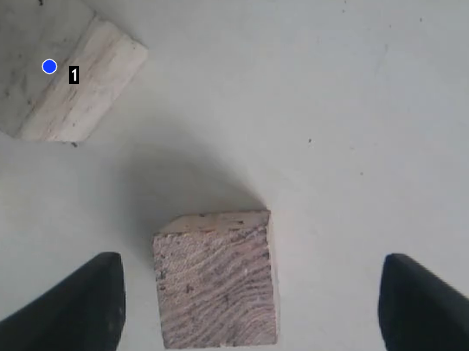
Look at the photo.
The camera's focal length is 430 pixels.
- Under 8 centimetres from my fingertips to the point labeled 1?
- No.
